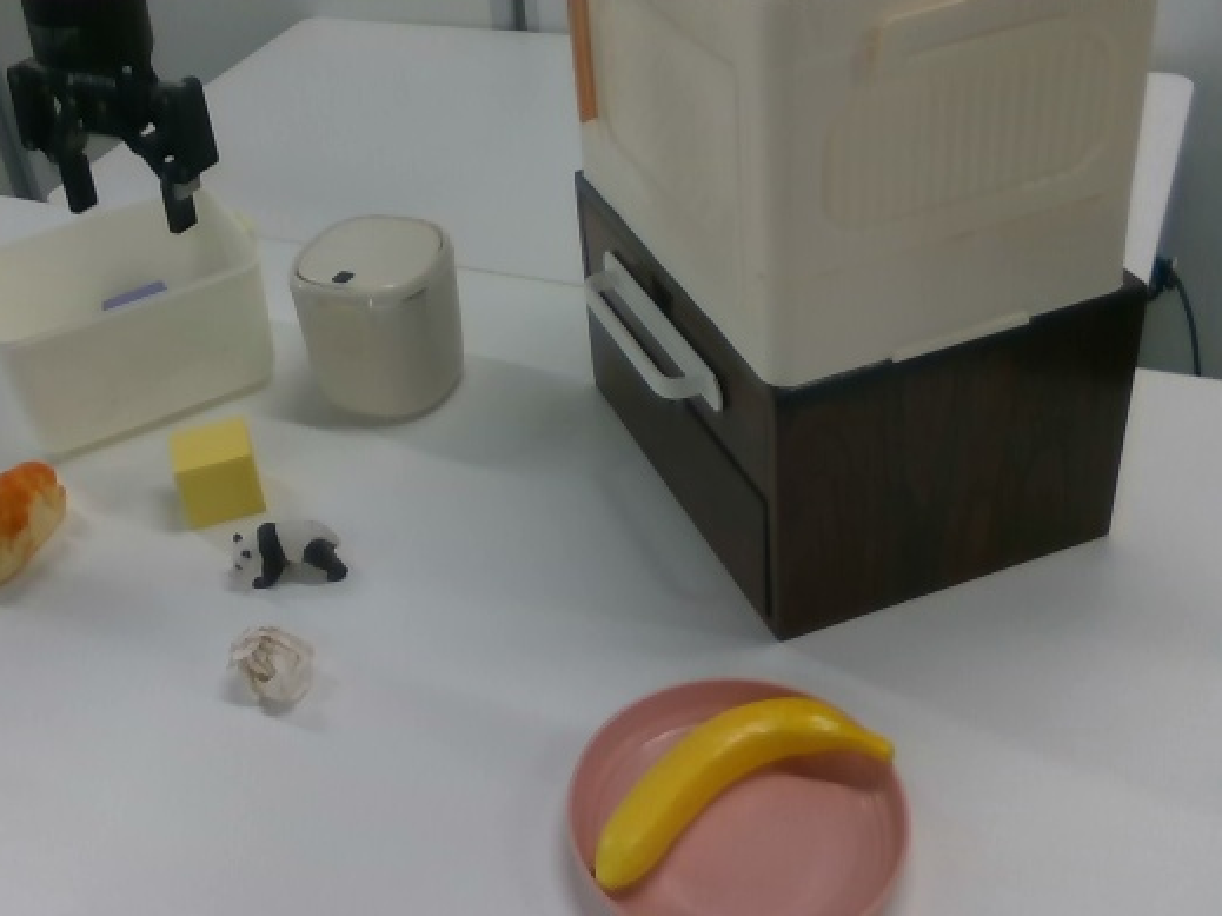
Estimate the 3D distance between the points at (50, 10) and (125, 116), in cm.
8.1
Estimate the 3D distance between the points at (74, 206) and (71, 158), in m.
0.033
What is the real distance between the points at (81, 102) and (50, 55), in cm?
4.7
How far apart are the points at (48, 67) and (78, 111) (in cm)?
4.5
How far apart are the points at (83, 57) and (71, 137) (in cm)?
8.6
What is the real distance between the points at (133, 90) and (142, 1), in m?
0.056
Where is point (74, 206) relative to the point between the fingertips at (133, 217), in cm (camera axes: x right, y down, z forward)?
-4.2, -0.9, 0.8
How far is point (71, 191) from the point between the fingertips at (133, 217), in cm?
4.6
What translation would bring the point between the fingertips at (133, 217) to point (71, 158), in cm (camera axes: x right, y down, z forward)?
-4.1, -4.0, -0.2
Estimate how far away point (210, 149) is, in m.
0.917
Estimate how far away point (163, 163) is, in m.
0.914
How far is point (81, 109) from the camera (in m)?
0.924
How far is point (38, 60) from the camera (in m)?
0.890
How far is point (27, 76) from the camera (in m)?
0.939
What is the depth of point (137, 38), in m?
0.888
